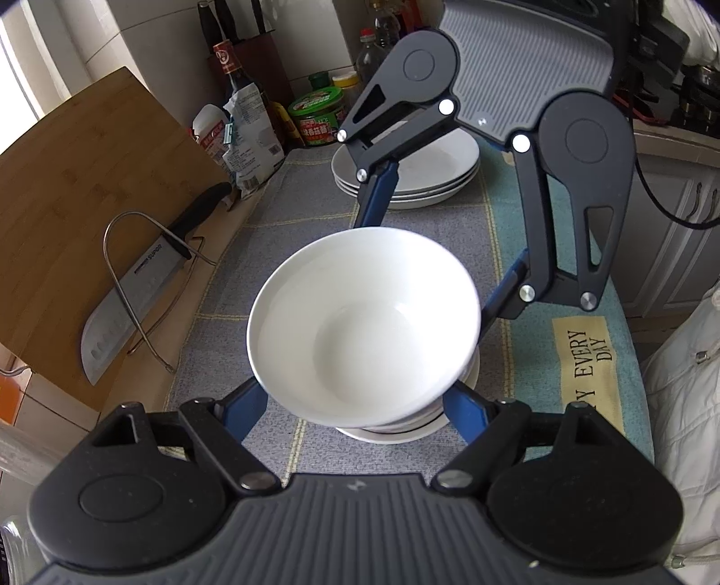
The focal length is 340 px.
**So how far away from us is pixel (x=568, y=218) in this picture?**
Estimated at 310 mm.

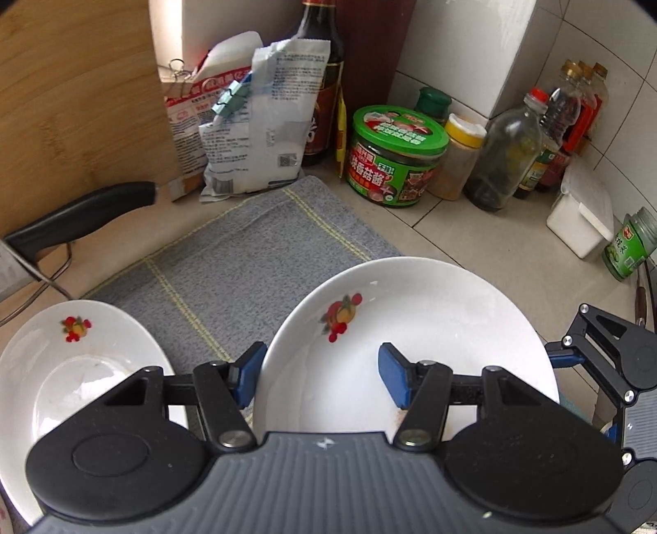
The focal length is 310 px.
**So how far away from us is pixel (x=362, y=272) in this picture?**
Estimated at 164 mm.

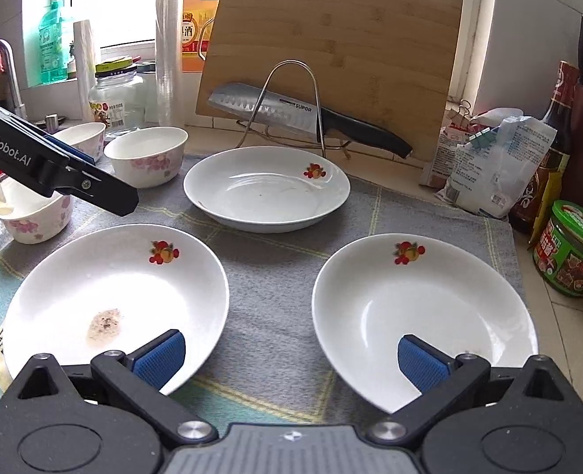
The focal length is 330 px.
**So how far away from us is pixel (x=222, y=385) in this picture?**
Estimated at 198 mm.

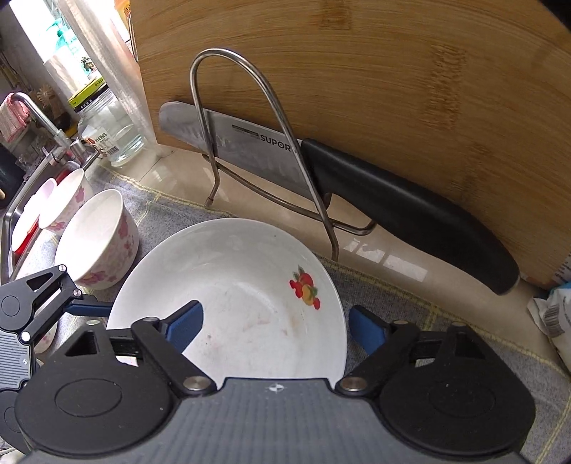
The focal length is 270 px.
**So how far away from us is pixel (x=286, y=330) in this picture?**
Estimated at 170 mm.

